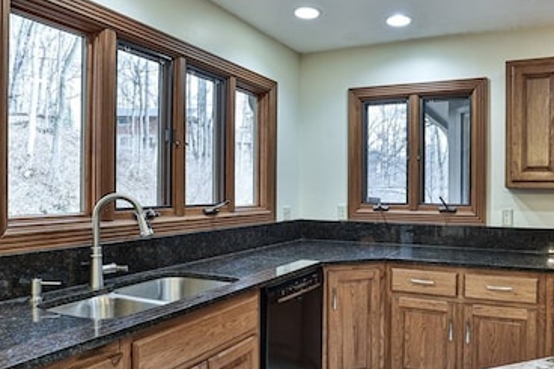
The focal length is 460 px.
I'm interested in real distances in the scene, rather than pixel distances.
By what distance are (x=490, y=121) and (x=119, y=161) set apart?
7.99ft

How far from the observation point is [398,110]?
11.6 feet

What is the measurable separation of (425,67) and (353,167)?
0.95 m

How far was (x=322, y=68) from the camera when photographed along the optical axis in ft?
12.5

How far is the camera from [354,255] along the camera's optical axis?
9.89ft

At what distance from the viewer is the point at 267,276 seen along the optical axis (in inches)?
92.8

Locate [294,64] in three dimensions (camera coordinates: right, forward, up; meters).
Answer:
(0.16, 3.84, 1.00)

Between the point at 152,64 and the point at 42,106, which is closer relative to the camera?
the point at 42,106

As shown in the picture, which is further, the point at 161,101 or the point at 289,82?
the point at 289,82

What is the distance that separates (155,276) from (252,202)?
1249 millimetres

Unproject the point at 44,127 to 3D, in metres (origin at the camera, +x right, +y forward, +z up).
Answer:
(-0.99, 2.15, 0.24)

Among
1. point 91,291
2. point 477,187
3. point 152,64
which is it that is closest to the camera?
point 91,291

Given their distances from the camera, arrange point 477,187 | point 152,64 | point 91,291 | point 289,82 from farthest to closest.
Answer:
1. point 289,82
2. point 477,187
3. point 152,64
4. point 91,291

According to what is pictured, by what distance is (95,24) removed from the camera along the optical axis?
2249 mm

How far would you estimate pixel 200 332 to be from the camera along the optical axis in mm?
1896

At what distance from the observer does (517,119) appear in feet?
9.52

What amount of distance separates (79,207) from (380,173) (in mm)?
2202

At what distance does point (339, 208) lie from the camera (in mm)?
3687

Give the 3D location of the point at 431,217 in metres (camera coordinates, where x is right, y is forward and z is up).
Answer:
(1.16, 3.29, -0.25)

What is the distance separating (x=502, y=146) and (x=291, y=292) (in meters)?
1.85

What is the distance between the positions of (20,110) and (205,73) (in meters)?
1.19

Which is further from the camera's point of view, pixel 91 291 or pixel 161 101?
pixel 161 101

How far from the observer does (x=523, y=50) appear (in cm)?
302
